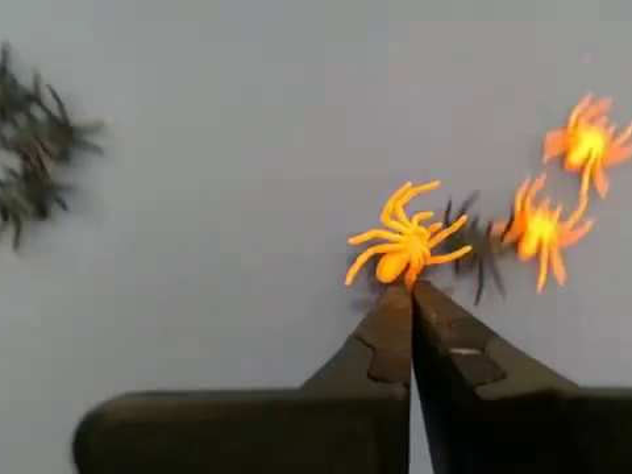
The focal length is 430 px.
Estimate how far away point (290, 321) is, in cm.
13.5
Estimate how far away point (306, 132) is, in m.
0.146
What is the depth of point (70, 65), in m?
0.145
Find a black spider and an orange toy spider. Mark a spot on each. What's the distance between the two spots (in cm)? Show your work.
Black spider: at (23, 196), depth ≈ 13.3 cm
Orange toy spider: at (541, 235), depth ≈ 14.4 cm
Gap in the image plane ≈ 16.8 cm
Depth gap = 14.4 - 13.3 = 1.1 cm
Distance = sqrt(gap in the image plane^2 + depth gap^2) = sqrt(16.8^2 + 1.1^2) = 16.8 cm
